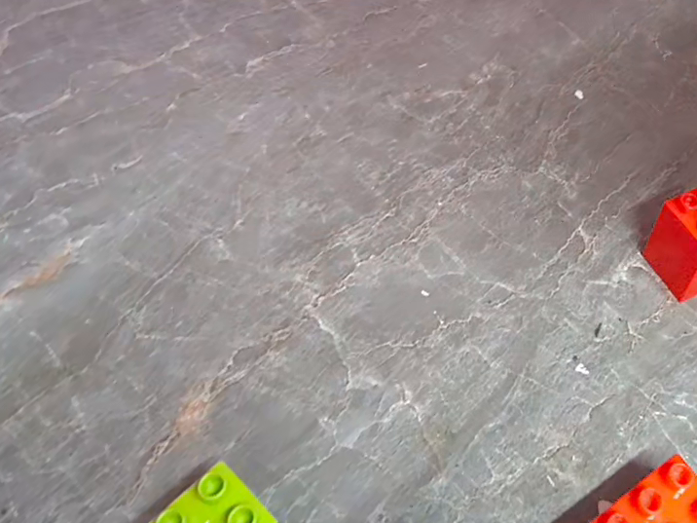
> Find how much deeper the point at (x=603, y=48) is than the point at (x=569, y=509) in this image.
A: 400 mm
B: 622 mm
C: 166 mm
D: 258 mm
C
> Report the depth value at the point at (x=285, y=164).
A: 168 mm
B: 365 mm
B
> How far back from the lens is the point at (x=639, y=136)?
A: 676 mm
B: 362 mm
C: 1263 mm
B
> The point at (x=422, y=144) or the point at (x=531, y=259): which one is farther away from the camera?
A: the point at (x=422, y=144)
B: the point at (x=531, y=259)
A
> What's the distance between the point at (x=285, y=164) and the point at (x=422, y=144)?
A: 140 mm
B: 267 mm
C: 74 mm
C
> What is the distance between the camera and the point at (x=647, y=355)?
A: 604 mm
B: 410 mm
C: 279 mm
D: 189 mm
C
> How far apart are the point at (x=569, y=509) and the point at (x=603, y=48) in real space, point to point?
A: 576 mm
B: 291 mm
B
